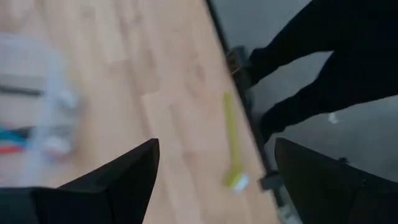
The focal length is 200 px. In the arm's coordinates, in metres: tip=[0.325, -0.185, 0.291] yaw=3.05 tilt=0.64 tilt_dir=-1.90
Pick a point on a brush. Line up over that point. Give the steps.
Brush: pixel (231, 143)
Spot straight below the gripper: (179, 164)
Error right in the picture ≈ 0.107 m
Error up in the picture ≈ 0.044 m
Picture right, in the arm's axes = (cos(yaw), sin(yaw)) = (cos(3.05), sin(3.05)) = (-0.996, 0.091)
Picture up, in the arm's axes = (-sin(yaw), cos(yaw)) = (-0.091, -0.996)
Move = error right × picture right + error up × picture up = 0.107 × (-0.996, 0.091) + 0.044 × (-0.091, -0.996) = (-0.111, -0.034) m
Target = tip + move = (0.325, -0.185) + (-0.111, -0.034) = (0.214, -0.219) m
Distance to move = √((-0.111)² + (-0.034)²) = 0.116 m
Lined up before the move (within 0.02 m)? 0.116 ≥ 0.02, so no
